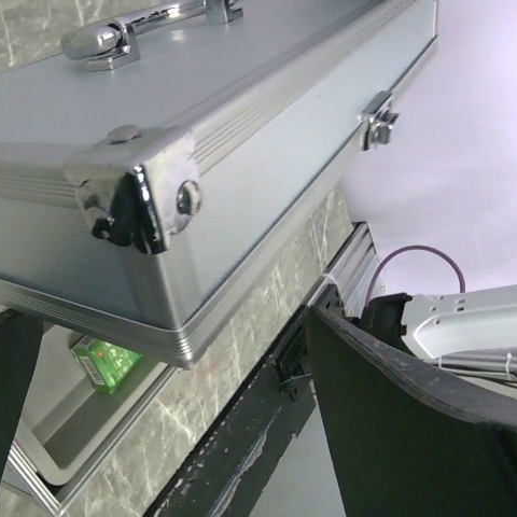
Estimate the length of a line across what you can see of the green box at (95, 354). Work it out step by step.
True size ≈ 3.6 cm
Edges: (79, 341), (124, 377)
Size in pixels = √((124 - 79)² + (377 - 341)²) = 58 px
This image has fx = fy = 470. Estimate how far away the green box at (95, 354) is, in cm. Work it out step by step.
Distance from the camera = focal length · true size / size in pixels = 470 · 3.6 / 58 = 29.2 cm
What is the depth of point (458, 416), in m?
0.07
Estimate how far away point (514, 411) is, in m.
0.07
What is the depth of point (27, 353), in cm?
13.9
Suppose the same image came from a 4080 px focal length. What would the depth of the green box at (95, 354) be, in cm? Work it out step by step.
Distance from the camera = focal length · true size / size in pixels = 4080 · 3.6 / 58 = 253.2 cm
